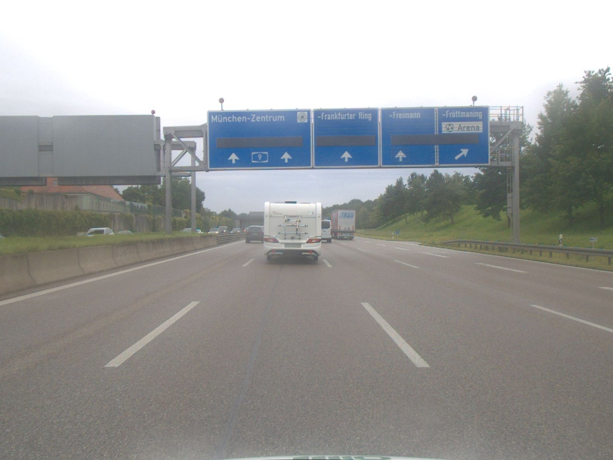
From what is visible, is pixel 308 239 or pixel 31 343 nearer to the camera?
pixel 31 343

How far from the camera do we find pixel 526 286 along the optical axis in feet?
54.9

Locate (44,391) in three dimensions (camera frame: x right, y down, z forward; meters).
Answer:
(-2.44, 1.44, 5.79)

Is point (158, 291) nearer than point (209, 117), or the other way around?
point (158, 291)

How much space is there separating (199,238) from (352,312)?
3220cm

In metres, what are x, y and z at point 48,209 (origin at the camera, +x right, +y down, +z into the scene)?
(-33.18, -2.53, 79.55)

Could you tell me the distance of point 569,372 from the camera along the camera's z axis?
266 inches

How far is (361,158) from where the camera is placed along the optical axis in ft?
134

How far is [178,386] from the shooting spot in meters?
6.02

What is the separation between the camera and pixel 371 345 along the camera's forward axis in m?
8.20

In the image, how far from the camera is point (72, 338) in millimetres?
8555

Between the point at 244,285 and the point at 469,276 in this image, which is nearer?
the point at 244,285

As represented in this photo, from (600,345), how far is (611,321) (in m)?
2.33

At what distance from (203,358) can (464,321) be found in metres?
4.91

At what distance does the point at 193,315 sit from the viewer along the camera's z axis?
35.4 ft

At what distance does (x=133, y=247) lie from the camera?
25.0 m

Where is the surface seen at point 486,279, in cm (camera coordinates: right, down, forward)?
(554, 145, 1903)

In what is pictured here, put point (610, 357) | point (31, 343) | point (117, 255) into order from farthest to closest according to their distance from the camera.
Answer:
point (117, 255) → point (31, 343) → point (610, 357)

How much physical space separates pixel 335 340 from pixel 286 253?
16.4 meters

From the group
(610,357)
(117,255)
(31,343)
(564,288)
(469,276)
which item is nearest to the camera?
(610,357)

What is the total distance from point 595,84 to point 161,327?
180 feet

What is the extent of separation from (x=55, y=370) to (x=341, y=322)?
190 inches

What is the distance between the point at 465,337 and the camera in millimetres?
8785
